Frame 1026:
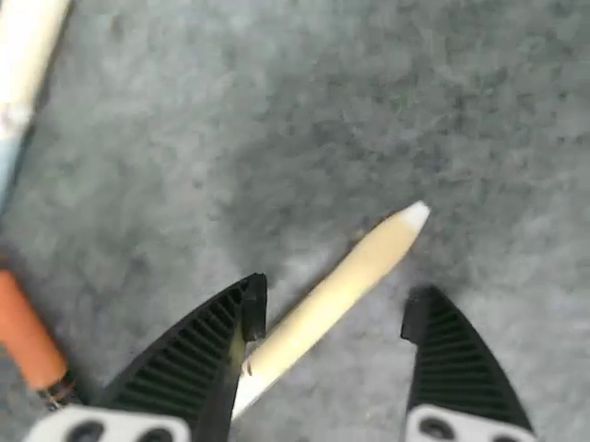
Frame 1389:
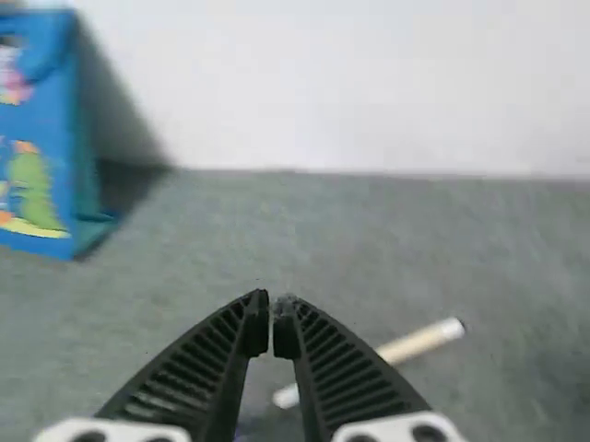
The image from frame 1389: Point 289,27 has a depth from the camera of 35 centimetres.
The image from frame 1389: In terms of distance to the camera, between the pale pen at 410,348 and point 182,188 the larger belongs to point 182,188.
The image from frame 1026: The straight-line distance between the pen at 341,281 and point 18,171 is 10 centimetres.
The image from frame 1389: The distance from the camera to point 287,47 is 37 centimetres.
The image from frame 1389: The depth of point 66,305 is 43 centimetres.
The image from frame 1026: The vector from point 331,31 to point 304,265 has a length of 6 centimetres.
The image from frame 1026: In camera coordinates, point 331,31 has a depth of 11 centimetres.
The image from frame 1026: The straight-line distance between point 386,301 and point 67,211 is 10 centimetres.
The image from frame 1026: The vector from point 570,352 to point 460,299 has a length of 4 centimetres.
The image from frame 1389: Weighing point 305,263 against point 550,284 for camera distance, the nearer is point 550,284.
